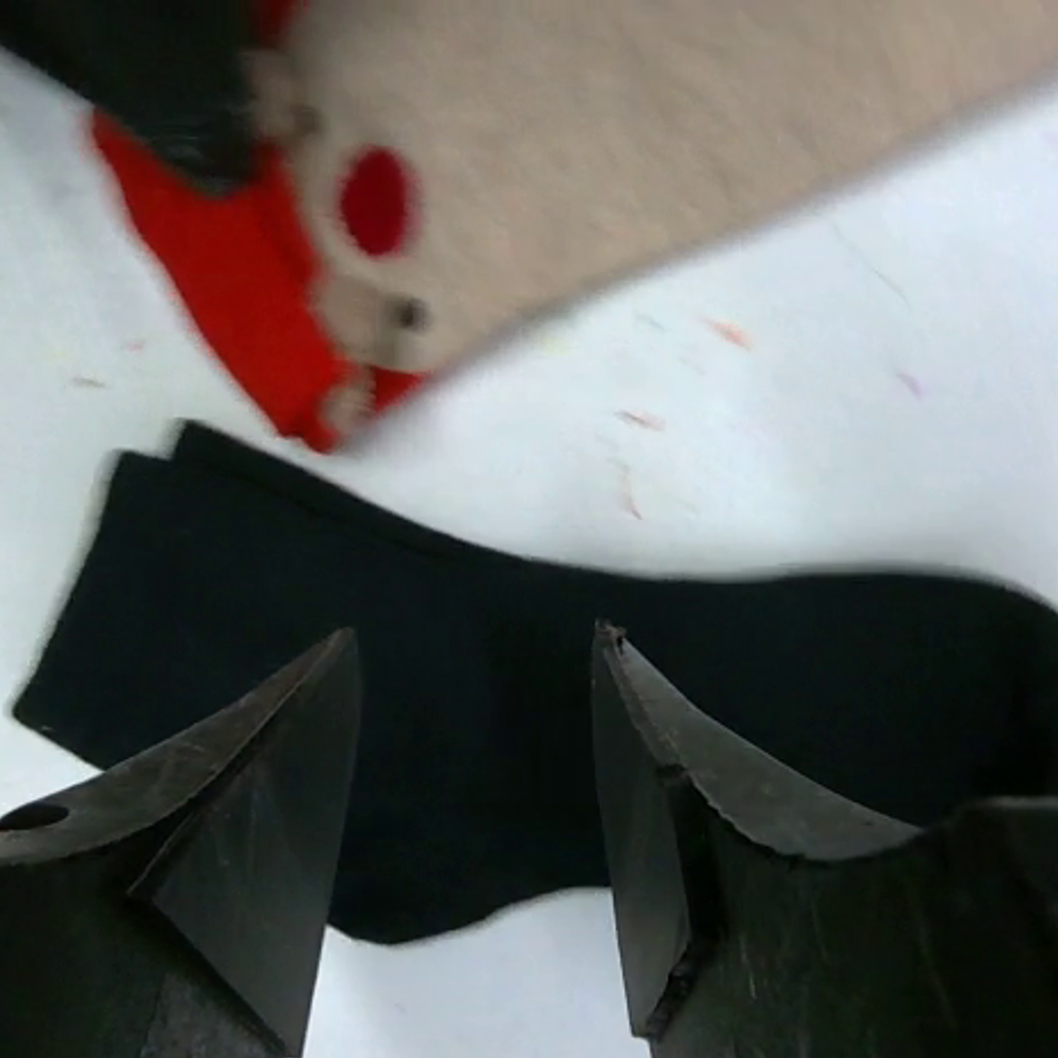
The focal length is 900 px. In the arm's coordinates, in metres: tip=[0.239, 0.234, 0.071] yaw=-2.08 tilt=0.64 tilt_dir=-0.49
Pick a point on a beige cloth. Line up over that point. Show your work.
Beige cloth: pixel (584, 137)
Going straight down, the gripper lands at: (488, 561)
Offset right in the image ~ 0.020 m
Offset up in the image ~ 0.090 m
Image right, in the arm's axes = (cos(yaw), sin(yaw)) = (cos(-2.08), sin(-2.08)) = (-0.487, -0.873)
Image up, in the arm's axes = (-sin(yaw), cos(yaw)) = (0.873, -0.487)
Move = offset right * image right + offset up * image up = 0.020 * (-0.487, -0.873) + 0.090 * (0.873, -0.487) = (0.069, -0.061) m
New position = tip + move = (0.239, 0.234) + (0.069, -0.061) = (0.308, 0.173) m
Length of the move = sqrt(0.069**2 + (-0.061)**2) = 0.092 m
Lined up to begin with (within 0.02 m)? 0.092 >= 0.02, so no
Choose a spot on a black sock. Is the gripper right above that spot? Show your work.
Black sock: pixel (924, 694)
Going straight down, the gripper lands at: (488, 561)
Offset right in the image ~ 0.103 m
Offset up in the image ~ -0.030 m
Image right, in the arm's axes = (cos(yaw), sin(yaw)) = (cos(-2.08), sin(-2.08)) = (-0.487, -0.873)
Image up, in the arm's axes = (-sin(yaw), cos(yaw)) = (0.873, -0.487)
Move = offset right * image right + offset up * image up = 0.103 * (-0.487, -0.873) + (-0.030) * (0.873, -0.487) = (-0.076, -0.075) m
New position = tip + move = (0.239, 0.234) + (-0.076, -0.075) = (0.163, 0.159) m
Length of the move = sqrt((-0.076)**2 + (-0.075)**2) = 0.107 m
Lined up (within 0.02 m)? 0.107 >= 0.02, so no
